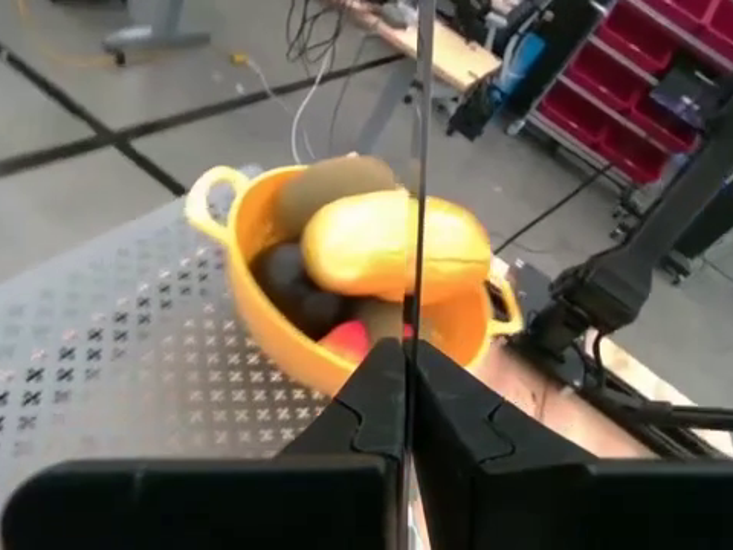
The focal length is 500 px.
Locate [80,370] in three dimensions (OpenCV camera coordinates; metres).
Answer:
(-0.132, 0.044, 0.224)

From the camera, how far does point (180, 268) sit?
29.4 cm

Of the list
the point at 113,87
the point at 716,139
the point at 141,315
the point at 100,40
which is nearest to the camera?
the point at 141,315

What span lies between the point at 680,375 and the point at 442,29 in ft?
7.298

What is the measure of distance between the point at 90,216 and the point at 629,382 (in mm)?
1598

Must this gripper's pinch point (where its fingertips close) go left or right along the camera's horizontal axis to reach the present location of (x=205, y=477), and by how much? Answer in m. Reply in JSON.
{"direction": "left", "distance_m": 0.020}

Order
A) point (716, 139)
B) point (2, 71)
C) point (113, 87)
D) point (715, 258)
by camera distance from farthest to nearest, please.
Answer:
1. point (715, 258)
2. point (113, 87)
3. point (2, 71)
4. point (716, 139)

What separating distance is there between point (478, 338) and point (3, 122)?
2.036m

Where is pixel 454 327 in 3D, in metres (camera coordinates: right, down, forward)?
(0.050, 0.030, 0.283)

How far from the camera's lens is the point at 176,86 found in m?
2.365

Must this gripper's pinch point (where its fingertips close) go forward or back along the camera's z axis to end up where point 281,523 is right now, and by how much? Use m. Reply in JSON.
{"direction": "back", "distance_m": 0.075}

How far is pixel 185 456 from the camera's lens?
22.0 centimetres

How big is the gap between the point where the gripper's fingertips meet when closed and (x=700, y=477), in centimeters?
7.7

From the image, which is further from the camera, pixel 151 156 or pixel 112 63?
pixel 112 63

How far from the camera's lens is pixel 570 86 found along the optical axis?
13.306ft

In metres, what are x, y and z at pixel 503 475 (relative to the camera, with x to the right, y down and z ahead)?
(0.015, 0.022, 0.053)

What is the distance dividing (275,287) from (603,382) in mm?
585

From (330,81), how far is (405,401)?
10.764ft

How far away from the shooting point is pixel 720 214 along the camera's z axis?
3.458 meters

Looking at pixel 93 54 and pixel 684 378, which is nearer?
pixel 93 54

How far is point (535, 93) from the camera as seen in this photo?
164.32 inches

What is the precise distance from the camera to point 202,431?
232 millimetres

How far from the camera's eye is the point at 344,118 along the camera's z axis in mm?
2847

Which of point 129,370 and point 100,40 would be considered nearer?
point 129,370

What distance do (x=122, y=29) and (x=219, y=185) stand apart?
280.0 cm

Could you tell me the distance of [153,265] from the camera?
0.939 feet

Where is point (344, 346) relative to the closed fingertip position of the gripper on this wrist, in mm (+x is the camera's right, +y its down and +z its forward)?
(-20, 15, 132)
